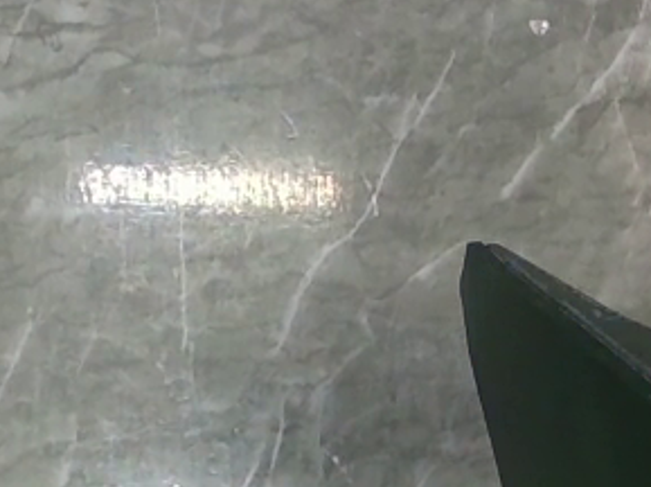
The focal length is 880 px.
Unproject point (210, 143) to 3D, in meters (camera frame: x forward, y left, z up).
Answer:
(0.335, 0.044, 0.039)

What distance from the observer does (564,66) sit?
338 mm

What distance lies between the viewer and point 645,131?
0.338 metres

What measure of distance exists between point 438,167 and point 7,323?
6.87 inches

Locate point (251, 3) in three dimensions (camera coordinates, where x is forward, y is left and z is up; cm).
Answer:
(33.6, 2.9, 9.4)

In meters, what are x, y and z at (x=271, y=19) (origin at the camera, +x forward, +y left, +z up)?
(0.336, 0.021, 0.087)

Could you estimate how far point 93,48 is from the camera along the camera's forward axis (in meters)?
0.335

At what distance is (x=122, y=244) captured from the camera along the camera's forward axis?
0.334m

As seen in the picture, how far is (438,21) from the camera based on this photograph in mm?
337

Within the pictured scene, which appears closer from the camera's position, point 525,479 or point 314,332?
point 525,479

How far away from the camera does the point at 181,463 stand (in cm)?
33.4

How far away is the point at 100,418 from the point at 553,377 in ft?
0.832

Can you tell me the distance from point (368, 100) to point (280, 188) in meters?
0.047

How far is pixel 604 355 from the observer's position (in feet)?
0.324

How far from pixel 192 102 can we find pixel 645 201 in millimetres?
174

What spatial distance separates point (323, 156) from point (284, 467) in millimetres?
116

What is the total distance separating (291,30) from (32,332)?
0.502 feet

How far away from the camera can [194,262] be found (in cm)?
33.5

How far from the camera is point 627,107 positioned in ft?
1.110

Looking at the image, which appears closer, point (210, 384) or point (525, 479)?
point (525, 479)

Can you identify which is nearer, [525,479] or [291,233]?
[525,479]
